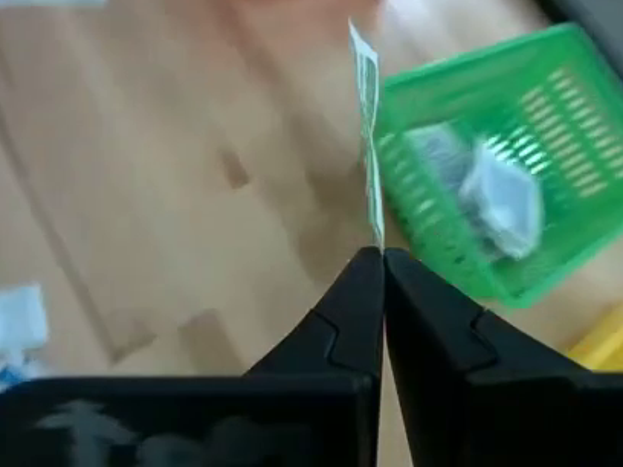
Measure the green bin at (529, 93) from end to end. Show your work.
Physical size ≈ 11.1 cm
Opposite edges: (445, 62), (581, 261)
Size in pixels = sqrt((581 - 445)^2 + (261 - 62)^2) = 241 px
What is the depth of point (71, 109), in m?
0.222
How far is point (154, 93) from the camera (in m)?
0.240
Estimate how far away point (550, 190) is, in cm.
30.7
